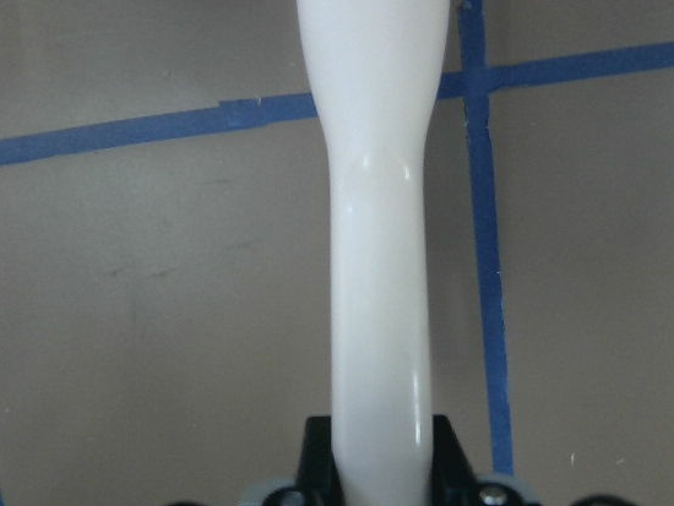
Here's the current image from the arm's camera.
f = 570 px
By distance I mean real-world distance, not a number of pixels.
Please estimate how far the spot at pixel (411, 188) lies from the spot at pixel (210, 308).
approx. 13.8 centimetres
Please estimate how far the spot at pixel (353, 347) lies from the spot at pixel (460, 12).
approx. 15.2 centimetres
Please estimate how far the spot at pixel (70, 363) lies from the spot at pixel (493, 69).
approx. 21.8 centimetres
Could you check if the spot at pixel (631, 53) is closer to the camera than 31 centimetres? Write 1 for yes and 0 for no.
1
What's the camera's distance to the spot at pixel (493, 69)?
approx. 22.5 centimetres
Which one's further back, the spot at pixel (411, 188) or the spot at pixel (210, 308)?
the spot at pixel (210, 308)
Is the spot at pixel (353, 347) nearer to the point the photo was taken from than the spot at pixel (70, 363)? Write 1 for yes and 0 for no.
1
